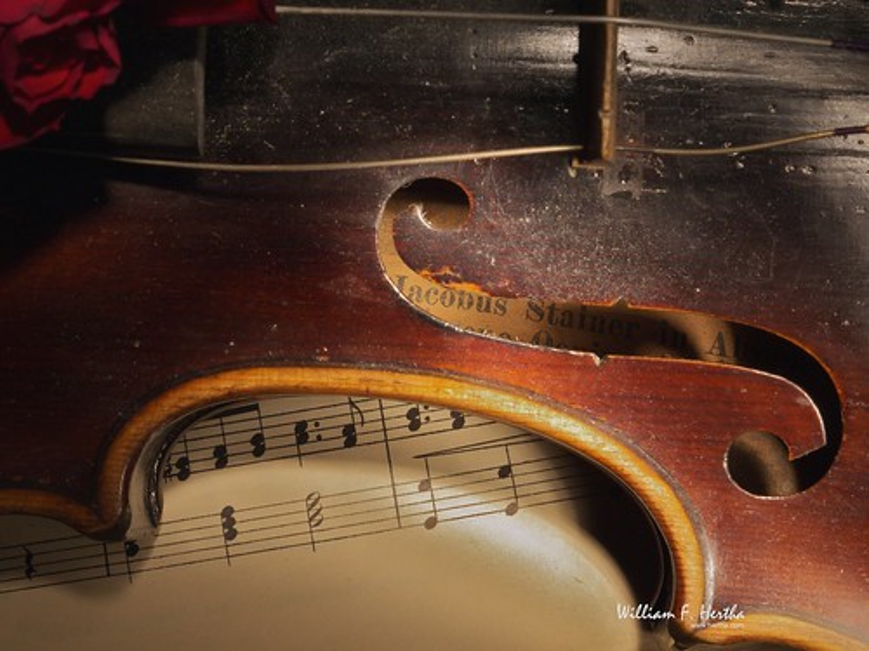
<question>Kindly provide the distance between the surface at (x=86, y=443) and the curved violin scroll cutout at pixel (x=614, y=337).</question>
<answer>Approximately 7.9 cm</answer>
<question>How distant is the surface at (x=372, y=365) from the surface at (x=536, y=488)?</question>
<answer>Approximately 4.6 cm</answer>
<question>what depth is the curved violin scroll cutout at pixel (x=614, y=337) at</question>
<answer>Approximately 21.5 cm</answer>
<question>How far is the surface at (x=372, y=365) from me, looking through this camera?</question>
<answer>Approximately 19.1 cm</answer>
